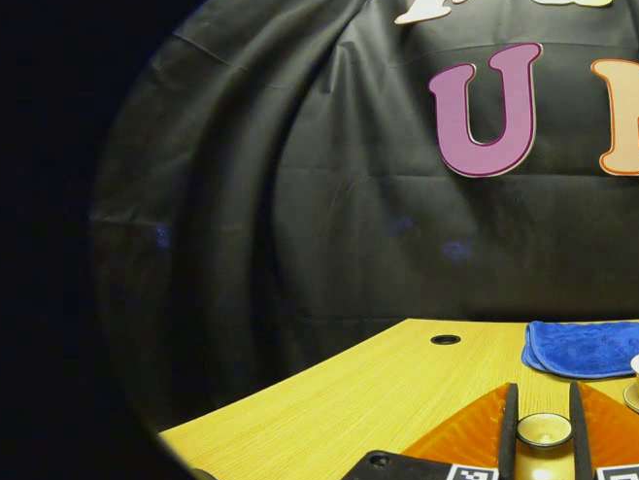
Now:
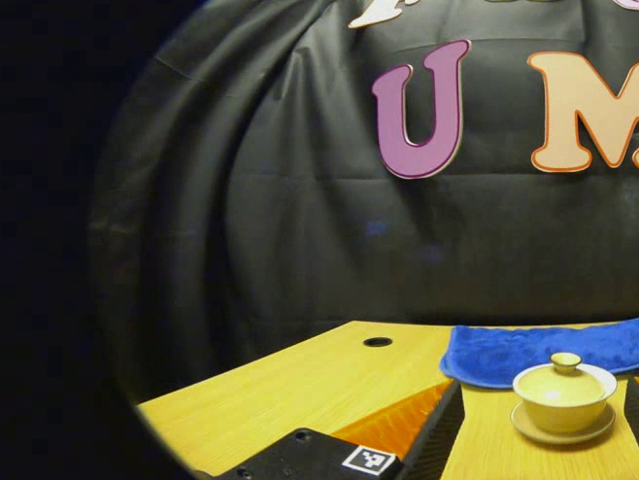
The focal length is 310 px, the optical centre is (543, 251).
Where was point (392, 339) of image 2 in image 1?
[460, 336]
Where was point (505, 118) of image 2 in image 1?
[570, 121]
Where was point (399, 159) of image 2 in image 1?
[463, 158]
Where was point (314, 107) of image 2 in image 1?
[365, 102]
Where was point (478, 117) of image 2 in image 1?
[544, 119]
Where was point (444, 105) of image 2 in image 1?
[515, 106]
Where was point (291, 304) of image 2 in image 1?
[343, 302]
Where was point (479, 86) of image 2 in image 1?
[545, 89]
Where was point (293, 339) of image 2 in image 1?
[343, 337]
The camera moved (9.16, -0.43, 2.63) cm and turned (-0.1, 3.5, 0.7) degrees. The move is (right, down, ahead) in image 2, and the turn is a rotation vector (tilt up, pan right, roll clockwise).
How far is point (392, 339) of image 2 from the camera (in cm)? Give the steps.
In image 1: (460, 336)
Lens distortion: too large to triangulate
Estimated depth: about 49.4 cm
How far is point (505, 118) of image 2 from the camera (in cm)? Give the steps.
In image 1: (570, 121)
Lens distortion: too large to triangulate
Estimated depth: about 56.6 cm
